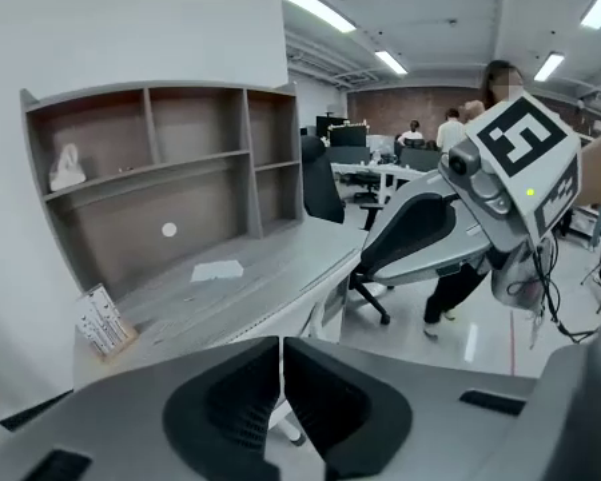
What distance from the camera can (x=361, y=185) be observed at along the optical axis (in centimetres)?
425.4

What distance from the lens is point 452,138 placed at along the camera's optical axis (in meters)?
2.596

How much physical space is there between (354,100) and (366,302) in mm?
5906

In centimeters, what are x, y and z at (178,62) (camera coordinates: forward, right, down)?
(45.3, -38.9, -58.5)

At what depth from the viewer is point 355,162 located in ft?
8.963

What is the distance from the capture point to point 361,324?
4.103ft

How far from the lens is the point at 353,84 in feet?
16.075

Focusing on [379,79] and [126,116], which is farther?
[379,79]

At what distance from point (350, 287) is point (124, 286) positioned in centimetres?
131.6

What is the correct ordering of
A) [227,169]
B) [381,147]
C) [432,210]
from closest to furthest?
[432,210] < [227,169] < [381,147]

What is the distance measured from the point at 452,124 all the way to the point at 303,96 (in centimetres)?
321.9

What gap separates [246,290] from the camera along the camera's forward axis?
1.697 feet

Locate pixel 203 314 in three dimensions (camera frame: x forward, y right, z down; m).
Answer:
(0.436, -0.231, 0.180)

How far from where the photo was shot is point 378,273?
0.165 meters

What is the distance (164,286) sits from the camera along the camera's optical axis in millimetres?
519

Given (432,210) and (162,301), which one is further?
(162,301)

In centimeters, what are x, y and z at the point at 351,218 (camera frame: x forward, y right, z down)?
(298.9, 77.7, -33.1)

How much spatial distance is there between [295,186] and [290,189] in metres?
0.033

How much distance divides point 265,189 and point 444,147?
3371 mm

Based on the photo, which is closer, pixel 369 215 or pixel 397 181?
pixel 369 215

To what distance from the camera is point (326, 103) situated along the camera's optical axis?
4734 mm

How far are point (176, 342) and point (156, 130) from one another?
0.607m

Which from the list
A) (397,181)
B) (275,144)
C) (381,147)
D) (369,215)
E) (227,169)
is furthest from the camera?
(397,181)
